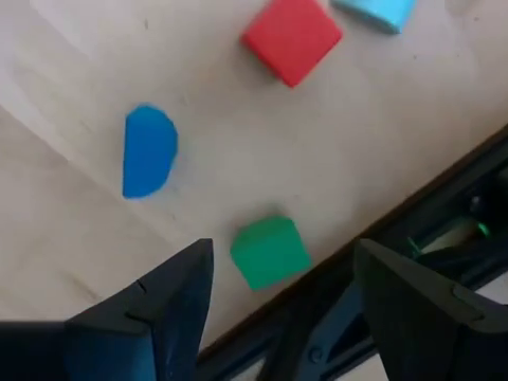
Question: Looking through the camera, how would the teal block at (269,254) have to move, left/right, up/down and forward/back, to end up at the blue block at (149,126)? Round it.
Answer: Left by 5 centimeters, then up by 6 centimeters, then back by 4 centimeters.

Question: To put the blue block at (149,126) where the red block at (293,33) is, should it go right or left in the photo?
Answer: Right.

Question: Vertical direction only, in the image: which way is the teal block at (269,254) from the red block at (293,33), up or down?
Answer: Down.

